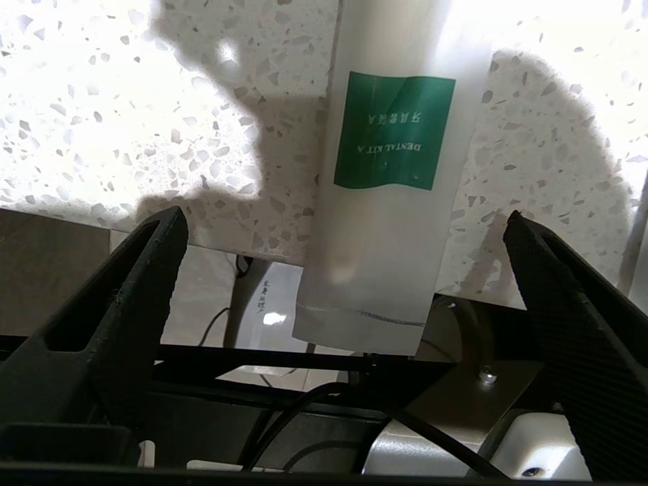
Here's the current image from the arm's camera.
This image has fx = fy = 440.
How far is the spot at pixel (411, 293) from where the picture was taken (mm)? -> 137 mm
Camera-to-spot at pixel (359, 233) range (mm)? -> 127 mm
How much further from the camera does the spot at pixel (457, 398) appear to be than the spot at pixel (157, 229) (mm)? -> 123 mm
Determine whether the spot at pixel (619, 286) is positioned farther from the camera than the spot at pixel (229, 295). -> no
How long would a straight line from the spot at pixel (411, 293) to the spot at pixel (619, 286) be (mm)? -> 70 mm
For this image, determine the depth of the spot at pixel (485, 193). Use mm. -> 130 mm
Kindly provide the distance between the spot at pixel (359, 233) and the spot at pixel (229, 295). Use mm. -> 1027 mm
